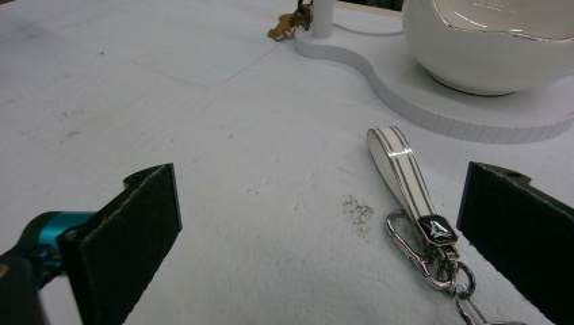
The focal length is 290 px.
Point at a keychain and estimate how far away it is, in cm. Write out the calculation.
Location: (437, 263)
Edges: (405, 253), (450, 225)
Size in the image = sqrt((450 - 405)**2 + (253 - 225)**2) = 53 px
Actual size ~ 2.6 cm
Distance = focal length * actual size / size in the image = 290 * 2.6 / 53 = 14.2 cm
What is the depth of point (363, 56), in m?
0.271
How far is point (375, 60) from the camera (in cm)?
26.5
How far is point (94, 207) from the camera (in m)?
0.179
